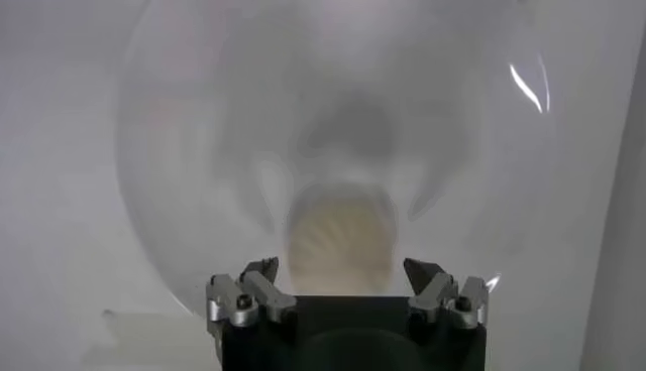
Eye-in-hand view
1. For this image, determine the depth of the baozi at <341, 237>. Tell me briefly.
The camera is 0.261 m from the baozi at <341, 237>.
2. For this image, determine the depth of the spot at <585, 146>. Tell me briefly.
The camera is 0.292 m from the spot at <585, 146>.
3. For this image, determine the depth of the spot at <147, 161>. Tell me briefly.
The camera is 0.226 m from the spot at <147, 161>.
4. For this image, determine the depth of the spot at <369, 247>. Tell me briefly.
The camera is 0.266 m from the spot at <369, 247>.
5. For this image, determine the depth of the spot at <298, 137>. Tell me briefly.
The camera is 0.246 m from the spot at <298, 137>.
6. For this image, determine the depth of the spot at <480, 292>. Tell me briefly.
The camera is 0.163 m from the spot at <480, 292>.
